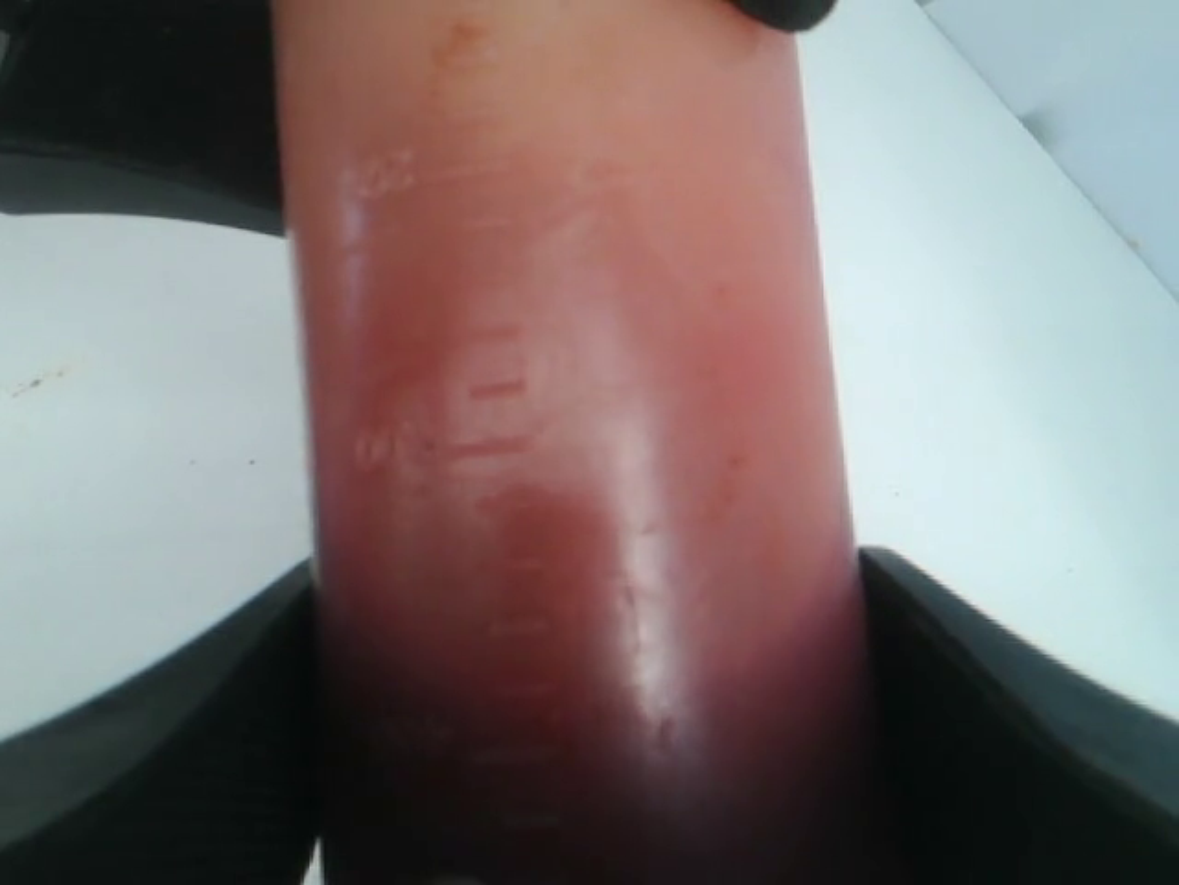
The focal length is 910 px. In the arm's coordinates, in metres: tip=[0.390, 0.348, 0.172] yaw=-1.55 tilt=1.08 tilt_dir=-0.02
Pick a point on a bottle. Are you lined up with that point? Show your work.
Bottle: at (595, 672)
Where the gripper would land if it went straight down: (599, 660)
Offset right in the picture ≈ -0.004 m
Offset up in the picture ≈ -0.017 m
Picture right, in the arm's axes = (cos(yaw), sin(yaw)) = (cos(-1.55), sin(-1.55)) = (0.021, -1.000)
Picture up, in the arm's axes = (-sin(yaw), cos(yaw)) = (1.000, 0.021)
Move = offset right * picture right + offset up * picture up = -0.004 * (0.021, -1.000) + (-0.017) * (1.000, 0.021) = (-0.017, 0.004) m
Goal = tip + move = (0.390, 0.348) + (-0.017, 0.004) = (0.373, 0.352) m
Distance to move = sqrt((-0.017)^2 + 0.004^2) = 0.017 m
Lined up (within 0.02 m)? 0.017 < 0.02, so yes
